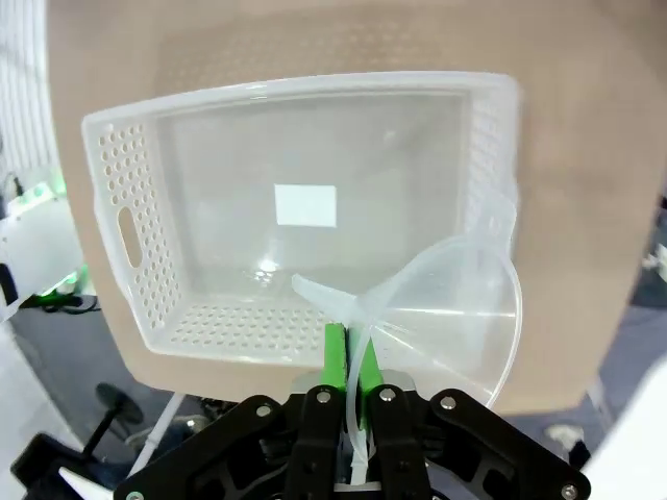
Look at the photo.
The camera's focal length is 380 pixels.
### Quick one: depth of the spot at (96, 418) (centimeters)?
roughly 204.1cm

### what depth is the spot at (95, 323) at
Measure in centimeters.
roughly 164.4cm

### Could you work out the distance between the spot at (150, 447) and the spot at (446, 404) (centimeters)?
roughly 169.2cm

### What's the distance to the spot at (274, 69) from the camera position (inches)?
roughly 10.4in

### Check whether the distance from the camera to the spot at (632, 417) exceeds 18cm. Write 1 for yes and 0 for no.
1

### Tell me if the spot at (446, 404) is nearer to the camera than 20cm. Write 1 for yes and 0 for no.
1

